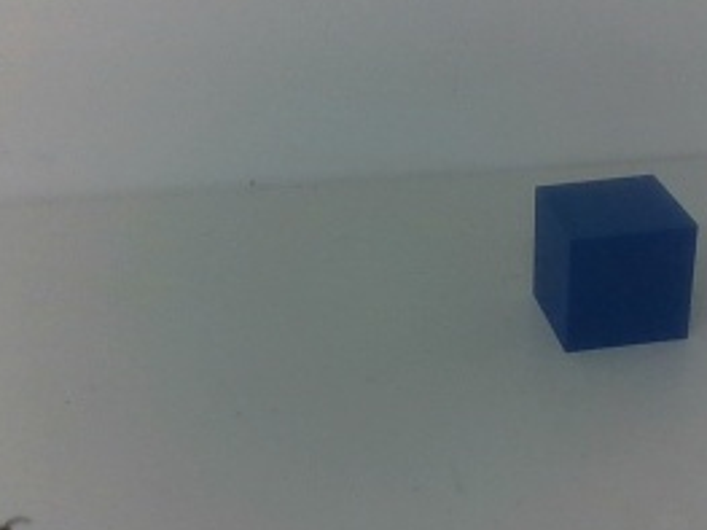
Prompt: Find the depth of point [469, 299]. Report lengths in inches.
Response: Approx. 20.3 in.

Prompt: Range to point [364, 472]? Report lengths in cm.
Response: Approx. 41.2 cm.

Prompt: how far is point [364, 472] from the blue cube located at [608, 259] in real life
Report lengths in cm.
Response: Approx. 12.5 cm.

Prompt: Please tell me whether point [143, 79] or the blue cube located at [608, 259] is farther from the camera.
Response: Point [143, 79].

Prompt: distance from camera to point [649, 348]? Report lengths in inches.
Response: Approx. 18.7 in.

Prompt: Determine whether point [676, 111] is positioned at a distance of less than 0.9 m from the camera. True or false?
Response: True.

